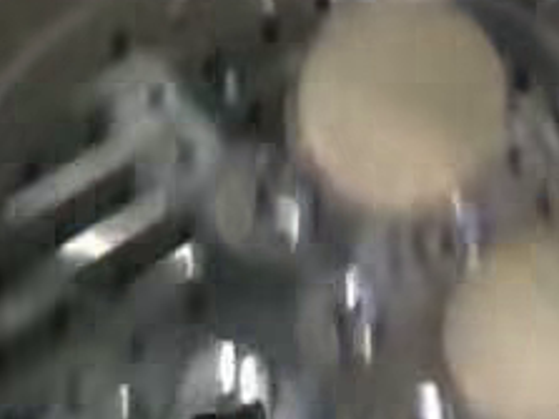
Need depth of the surface at (x=342, y=232) from the camera. Tell me briefly. Answer: The depth at the surface at (x=342, y=232) is 11.9 inches.
Need depth of the surface at (x=56, y=63) from the camera. Tell me briefly. Answer: The depth at the surface at (x=56, y=63) is 11.4 inches.
Need depth of the surface at (x=18, y=302) from the camera. Tell me briefly. Answer: The depth at the surface at (x=18, y=302) is 11.4 inches.
